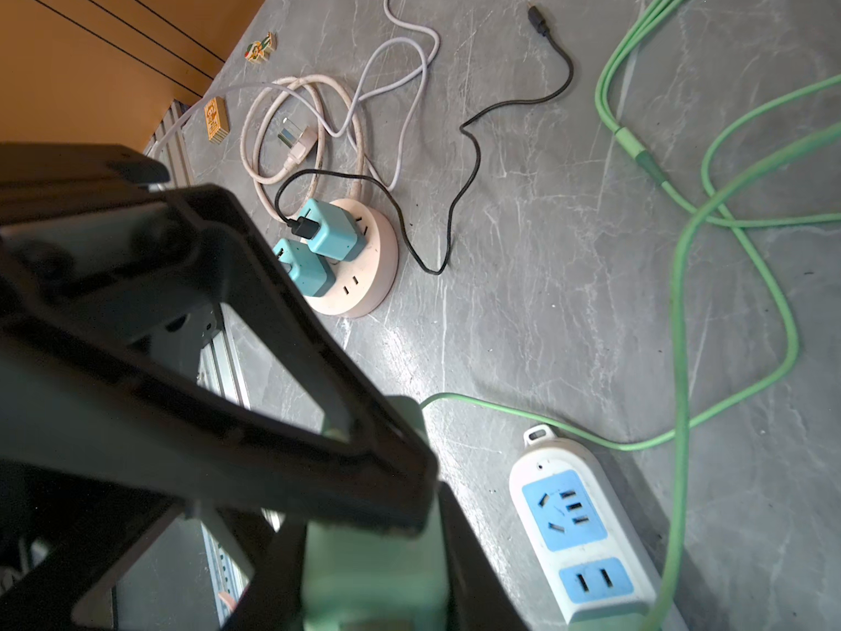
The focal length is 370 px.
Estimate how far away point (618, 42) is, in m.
0.25
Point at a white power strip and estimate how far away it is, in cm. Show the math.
Location: (600, 572)
Edge pixels: (534, 548), (622, 507)
Size in pixels = √((622 − 534)² + (548 − 507)²) = 97 px
Real size ≈ 5.4 cm
Distance = focal length × real size / size in pixels = 370 × 5.4 / 97 = 20.6 cm
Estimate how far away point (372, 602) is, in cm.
6.2
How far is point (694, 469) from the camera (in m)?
0.20
